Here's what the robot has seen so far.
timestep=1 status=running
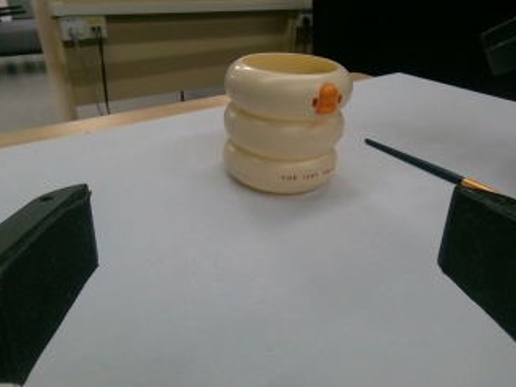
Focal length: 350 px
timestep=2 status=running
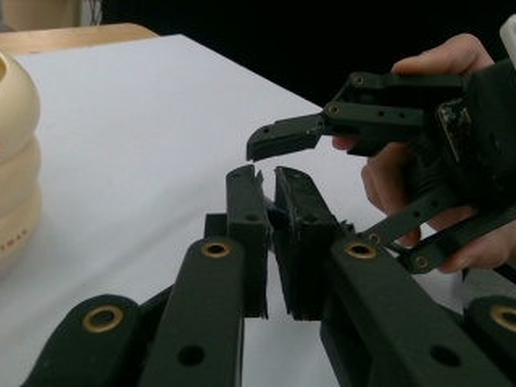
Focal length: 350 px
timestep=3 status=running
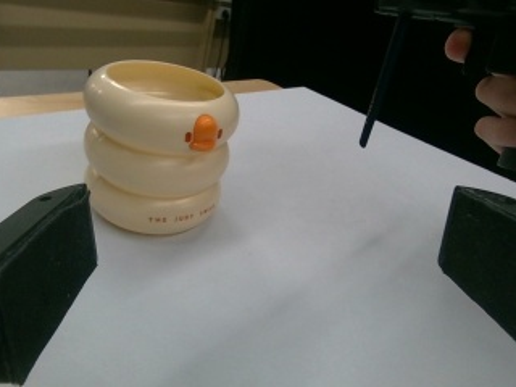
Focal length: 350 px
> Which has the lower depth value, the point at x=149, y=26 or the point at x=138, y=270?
The point at x=138, y=270
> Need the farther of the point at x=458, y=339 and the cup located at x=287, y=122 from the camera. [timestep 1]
The cup located at x=287, y=122
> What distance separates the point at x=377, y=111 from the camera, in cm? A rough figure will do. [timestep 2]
18 centimeters
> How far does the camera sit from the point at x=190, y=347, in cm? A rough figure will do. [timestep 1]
18 centimeters
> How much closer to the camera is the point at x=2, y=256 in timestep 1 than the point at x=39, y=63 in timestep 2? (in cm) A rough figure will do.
30 centimeters
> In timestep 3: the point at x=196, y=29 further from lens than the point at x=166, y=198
Yes
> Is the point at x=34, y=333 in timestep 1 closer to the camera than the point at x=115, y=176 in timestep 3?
Yes
